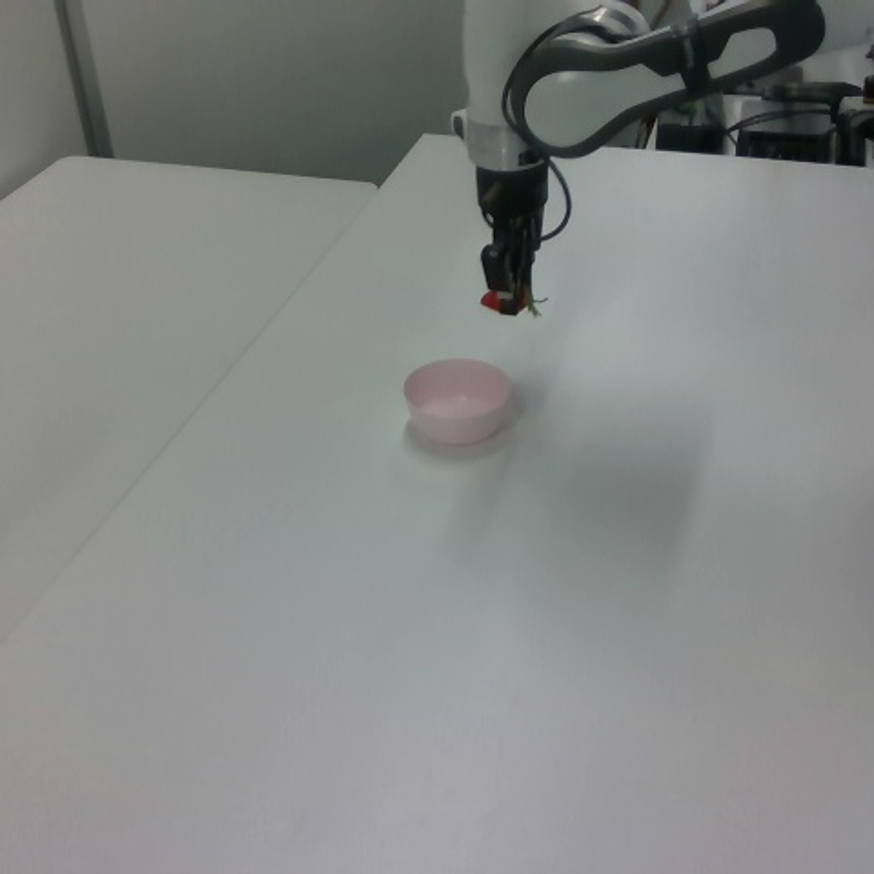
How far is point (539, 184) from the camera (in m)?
1.14
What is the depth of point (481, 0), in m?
1.02
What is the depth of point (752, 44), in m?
0.89
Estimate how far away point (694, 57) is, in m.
0.90
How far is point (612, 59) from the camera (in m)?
0.93
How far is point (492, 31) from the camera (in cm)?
102.9
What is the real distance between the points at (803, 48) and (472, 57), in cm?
30.5
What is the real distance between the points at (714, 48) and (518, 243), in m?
0.33
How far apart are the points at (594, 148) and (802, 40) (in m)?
0.18
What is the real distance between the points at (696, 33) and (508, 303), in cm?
38.4
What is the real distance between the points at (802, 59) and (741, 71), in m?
0.05
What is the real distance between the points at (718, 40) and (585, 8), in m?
0.16
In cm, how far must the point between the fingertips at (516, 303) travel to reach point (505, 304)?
3.8
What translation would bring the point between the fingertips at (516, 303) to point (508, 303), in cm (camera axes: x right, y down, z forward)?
-1.3, 0.4, -3.7
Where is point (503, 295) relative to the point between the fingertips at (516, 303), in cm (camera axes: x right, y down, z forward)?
-2.0, -0.3, -3.9
